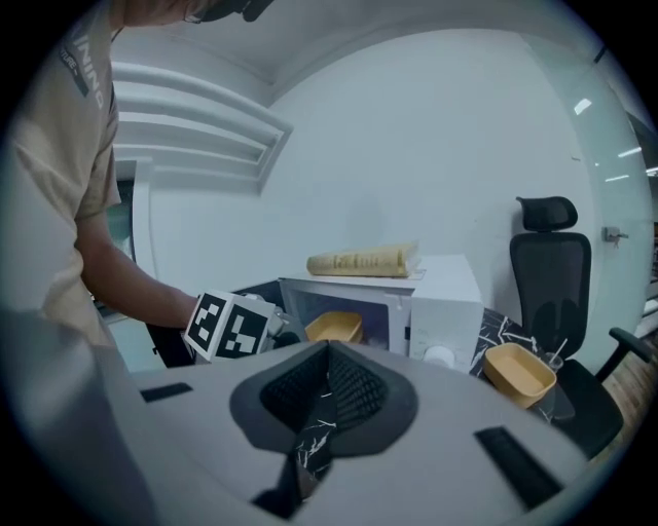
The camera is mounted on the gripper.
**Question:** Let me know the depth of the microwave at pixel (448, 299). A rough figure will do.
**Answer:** ~6in

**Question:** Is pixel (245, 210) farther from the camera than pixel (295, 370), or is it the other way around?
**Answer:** pixel (245, 210)

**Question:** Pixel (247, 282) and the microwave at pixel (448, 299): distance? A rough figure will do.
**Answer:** ~52in

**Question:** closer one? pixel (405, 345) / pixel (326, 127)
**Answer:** pixel (405, 345)

